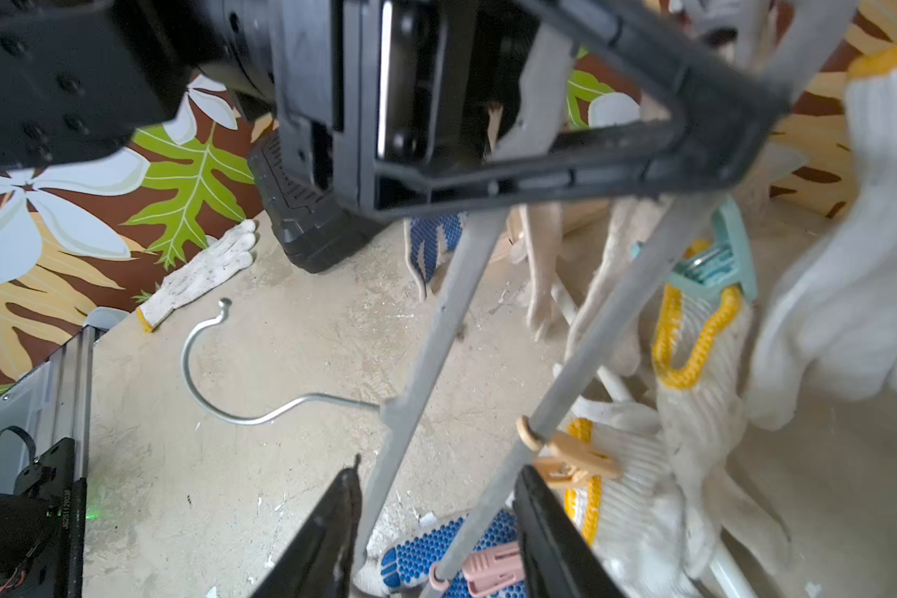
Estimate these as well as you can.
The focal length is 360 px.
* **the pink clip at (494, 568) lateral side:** right
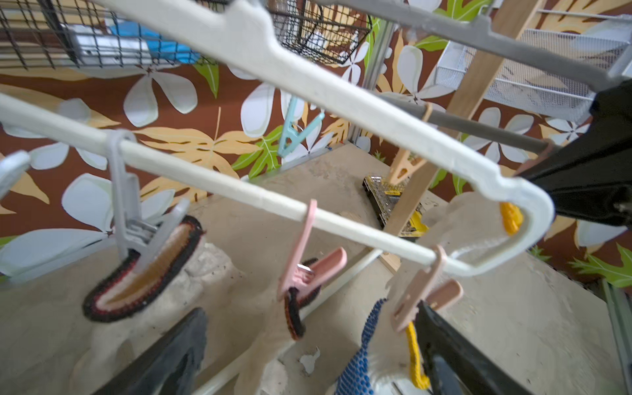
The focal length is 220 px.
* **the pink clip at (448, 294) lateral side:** right
